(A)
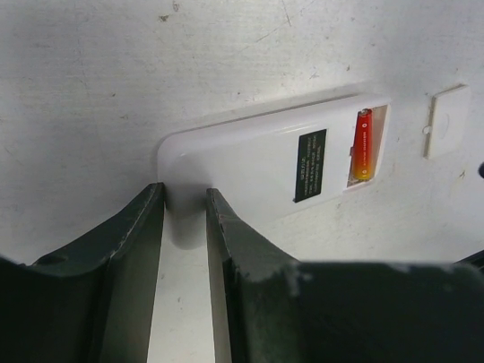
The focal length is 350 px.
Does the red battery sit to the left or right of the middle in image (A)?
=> Right.
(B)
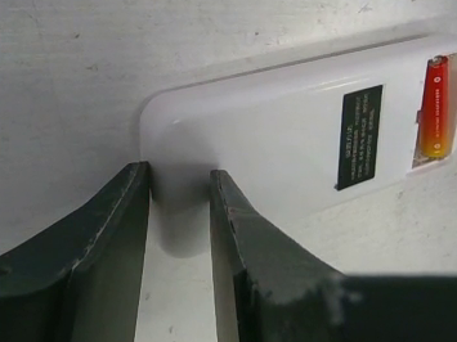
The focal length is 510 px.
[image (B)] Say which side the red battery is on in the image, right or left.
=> Right.
